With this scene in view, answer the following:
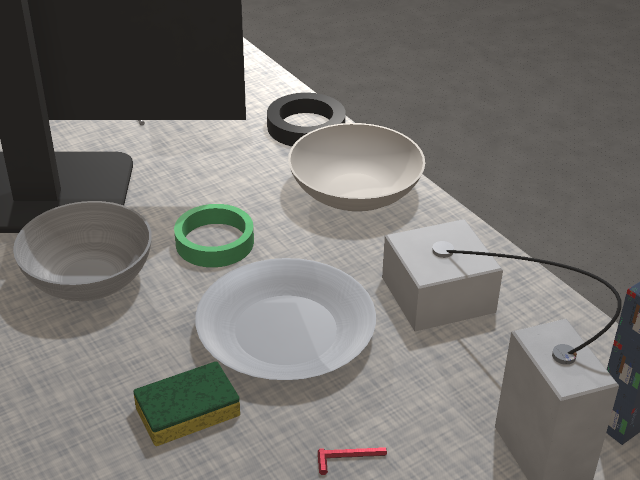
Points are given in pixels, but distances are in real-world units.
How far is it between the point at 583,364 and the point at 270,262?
0.407m

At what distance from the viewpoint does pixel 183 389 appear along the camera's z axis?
0.999 m

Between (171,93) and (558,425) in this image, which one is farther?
(171,93)

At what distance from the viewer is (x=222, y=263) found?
3.900ft

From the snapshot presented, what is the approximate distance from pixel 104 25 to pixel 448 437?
59.8cm

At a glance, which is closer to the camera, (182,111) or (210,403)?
(210,403)

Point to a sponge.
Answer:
(186, 403)

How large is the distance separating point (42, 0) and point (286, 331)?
461 mm

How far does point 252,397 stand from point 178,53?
418 mm

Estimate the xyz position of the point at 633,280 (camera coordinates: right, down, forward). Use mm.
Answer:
(680, 88, 2201)

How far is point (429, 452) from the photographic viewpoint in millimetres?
975

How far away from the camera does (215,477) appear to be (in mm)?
948

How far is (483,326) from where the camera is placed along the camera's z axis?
1.115 metres

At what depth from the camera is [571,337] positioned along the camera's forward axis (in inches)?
35.89

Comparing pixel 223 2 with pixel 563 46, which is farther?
pixel 563 46

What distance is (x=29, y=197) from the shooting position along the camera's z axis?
1.271 metres

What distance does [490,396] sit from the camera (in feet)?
3.389

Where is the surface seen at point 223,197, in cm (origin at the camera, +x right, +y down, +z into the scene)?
(-12.4, -5.5, 130.2)
